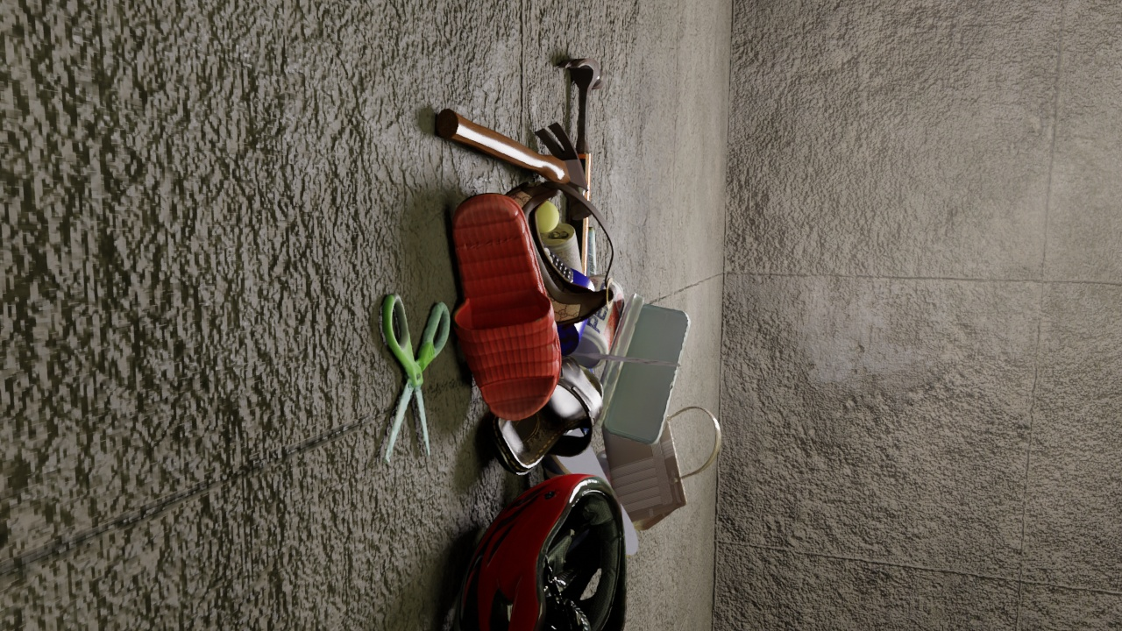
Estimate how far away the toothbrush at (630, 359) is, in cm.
107.5
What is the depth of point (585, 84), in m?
1.121
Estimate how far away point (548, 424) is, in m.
0.945
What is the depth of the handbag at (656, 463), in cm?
118.0
